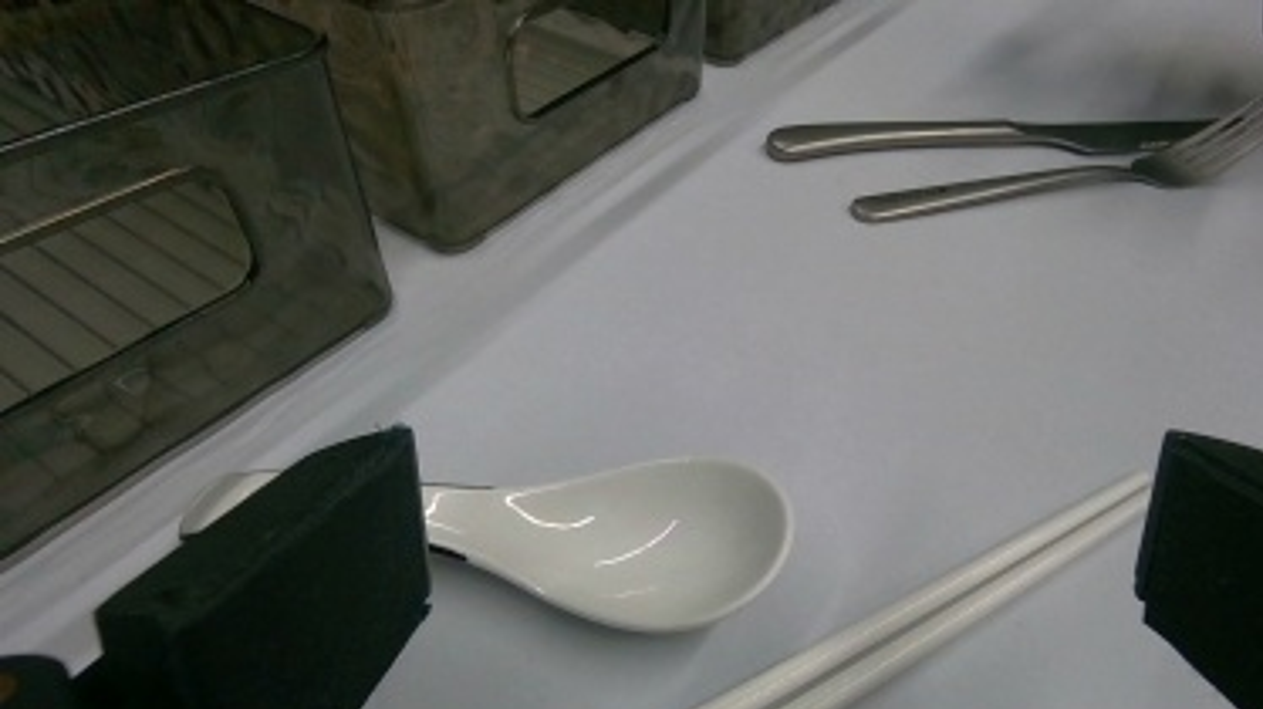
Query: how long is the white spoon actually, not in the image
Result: 6.7 centimetres.
